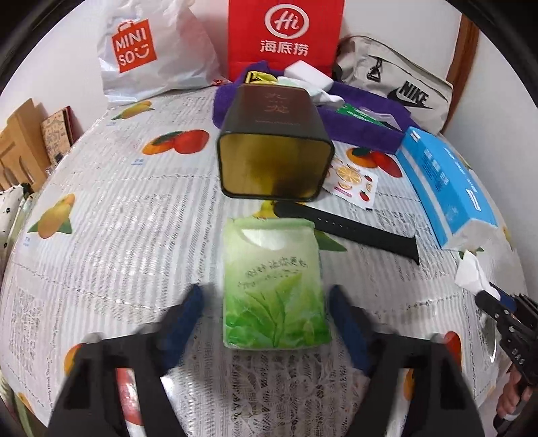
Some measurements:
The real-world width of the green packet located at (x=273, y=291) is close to 5 cm.
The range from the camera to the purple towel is 22 cm.
